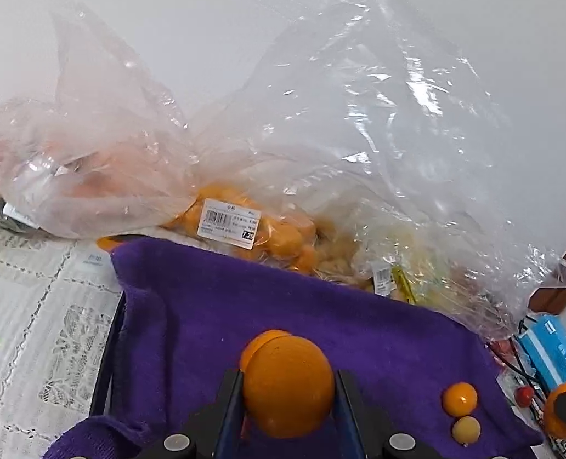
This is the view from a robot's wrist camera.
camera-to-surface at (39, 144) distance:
0.202 m
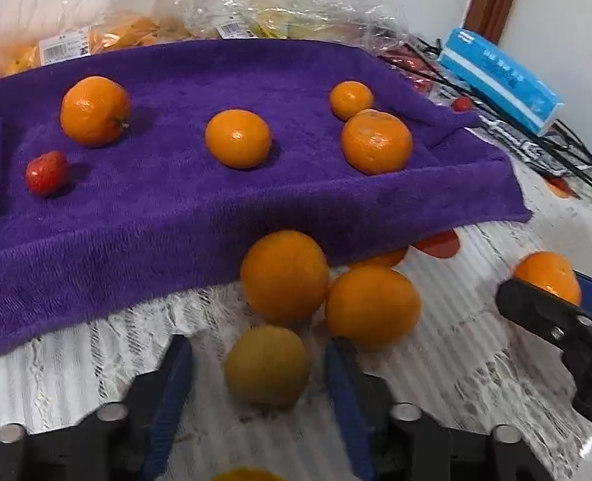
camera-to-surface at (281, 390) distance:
0.104 m
